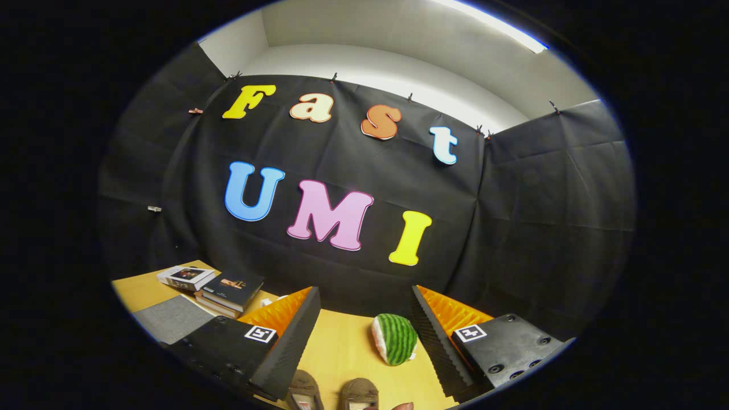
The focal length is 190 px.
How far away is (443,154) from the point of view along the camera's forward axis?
972mm

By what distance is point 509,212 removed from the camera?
744 millimetres

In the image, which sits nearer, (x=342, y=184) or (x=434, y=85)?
(x=342, y=184)

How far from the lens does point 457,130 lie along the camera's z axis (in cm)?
101.5

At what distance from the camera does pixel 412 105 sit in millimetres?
967

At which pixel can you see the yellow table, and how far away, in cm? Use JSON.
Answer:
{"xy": [342, 347], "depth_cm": 46.0}

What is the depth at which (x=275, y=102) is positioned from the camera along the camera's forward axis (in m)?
0.793

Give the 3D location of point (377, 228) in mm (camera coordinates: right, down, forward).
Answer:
(39, 89, 889)

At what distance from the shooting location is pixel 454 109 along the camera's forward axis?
119.5 centimetres

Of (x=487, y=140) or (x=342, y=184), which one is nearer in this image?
(x=342, y=184)

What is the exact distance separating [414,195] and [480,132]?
807mm

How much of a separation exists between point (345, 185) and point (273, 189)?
0.350m

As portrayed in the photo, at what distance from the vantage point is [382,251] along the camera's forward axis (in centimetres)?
89.1

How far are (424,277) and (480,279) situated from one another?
31.2 cm

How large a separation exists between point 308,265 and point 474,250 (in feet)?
2.855

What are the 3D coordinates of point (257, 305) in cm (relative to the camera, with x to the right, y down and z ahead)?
(-44.3, 42.2, 55.2)

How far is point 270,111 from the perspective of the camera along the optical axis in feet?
2.583

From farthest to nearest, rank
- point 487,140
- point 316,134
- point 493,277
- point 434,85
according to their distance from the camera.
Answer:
1. point 434,85
2. point 487,140
3. point 316,134
4. point 493,277
